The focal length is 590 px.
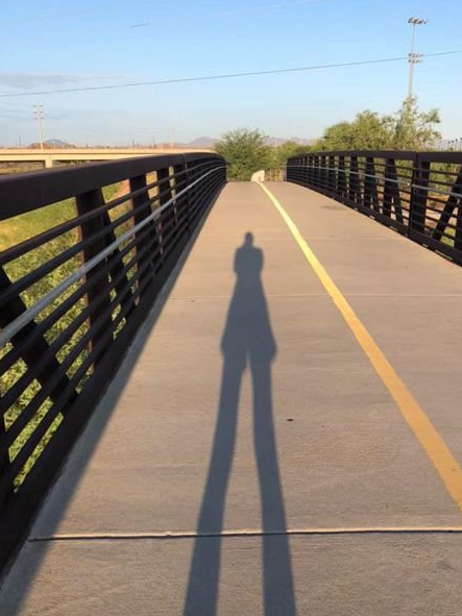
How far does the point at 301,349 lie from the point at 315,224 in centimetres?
804

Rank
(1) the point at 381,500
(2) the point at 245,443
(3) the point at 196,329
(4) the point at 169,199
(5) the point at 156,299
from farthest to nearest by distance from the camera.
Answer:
(4) the point at 169,199
(5) the point at 156,299
(3) the point at 196,329
(2) the point at 245,443
(1) the point at 381,500

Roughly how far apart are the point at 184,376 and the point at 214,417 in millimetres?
728

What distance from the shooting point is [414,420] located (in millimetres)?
3695

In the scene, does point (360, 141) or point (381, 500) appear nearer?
point (381, 500)

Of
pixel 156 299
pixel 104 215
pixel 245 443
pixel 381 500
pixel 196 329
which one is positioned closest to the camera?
pixel 381 500

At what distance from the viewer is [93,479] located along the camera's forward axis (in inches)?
122

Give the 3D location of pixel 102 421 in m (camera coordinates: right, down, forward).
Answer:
(-0.82, 0.73, 3.75)

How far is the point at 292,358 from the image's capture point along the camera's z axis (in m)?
4.78

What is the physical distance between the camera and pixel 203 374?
4461 millimetres

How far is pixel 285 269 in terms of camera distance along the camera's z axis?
8.19 metres

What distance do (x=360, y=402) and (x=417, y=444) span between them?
607 millimetres

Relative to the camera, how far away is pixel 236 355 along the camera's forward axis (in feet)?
15.9

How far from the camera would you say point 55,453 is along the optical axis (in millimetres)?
3123

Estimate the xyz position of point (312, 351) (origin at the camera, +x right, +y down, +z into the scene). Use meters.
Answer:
(0.68, 0.37, 4.93)

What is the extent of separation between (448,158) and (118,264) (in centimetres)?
577

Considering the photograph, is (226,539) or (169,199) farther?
(169,199)

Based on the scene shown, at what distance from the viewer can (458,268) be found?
815 cm

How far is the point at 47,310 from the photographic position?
14075 mm

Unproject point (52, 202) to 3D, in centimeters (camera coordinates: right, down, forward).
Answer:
(-97, -57, 320)

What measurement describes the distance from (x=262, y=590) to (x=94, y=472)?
1.24 metres

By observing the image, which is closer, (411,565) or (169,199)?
(411,565)

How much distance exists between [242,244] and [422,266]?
3.26 metres
